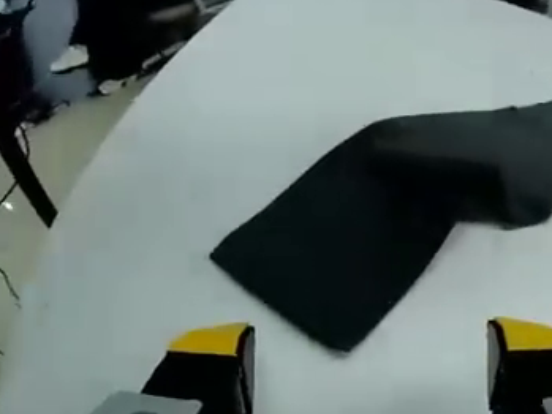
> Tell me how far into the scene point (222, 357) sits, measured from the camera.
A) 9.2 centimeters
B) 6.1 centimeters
A
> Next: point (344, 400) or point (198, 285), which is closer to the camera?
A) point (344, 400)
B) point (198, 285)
A
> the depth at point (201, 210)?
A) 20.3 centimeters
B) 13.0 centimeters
A
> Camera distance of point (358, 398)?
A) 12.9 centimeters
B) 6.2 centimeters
A
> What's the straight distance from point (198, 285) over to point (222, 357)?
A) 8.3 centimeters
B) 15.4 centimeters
A
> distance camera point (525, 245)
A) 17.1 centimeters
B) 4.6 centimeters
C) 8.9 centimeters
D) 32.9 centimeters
A
